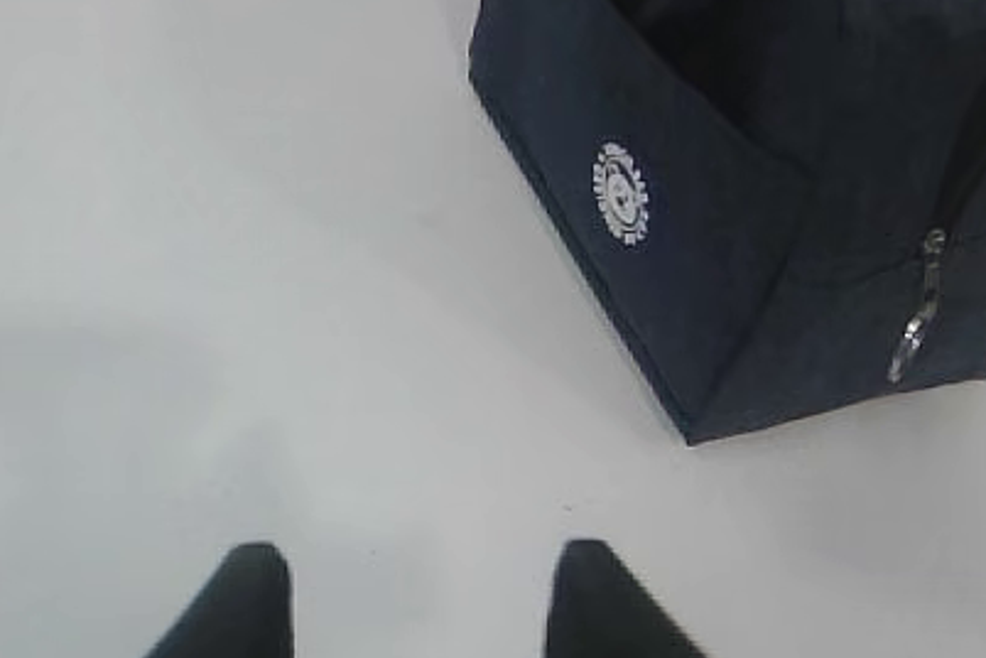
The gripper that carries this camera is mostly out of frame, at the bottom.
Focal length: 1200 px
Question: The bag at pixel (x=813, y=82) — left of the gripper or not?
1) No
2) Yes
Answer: 1

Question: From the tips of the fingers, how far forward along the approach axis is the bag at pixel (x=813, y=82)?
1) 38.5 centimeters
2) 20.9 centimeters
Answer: 2

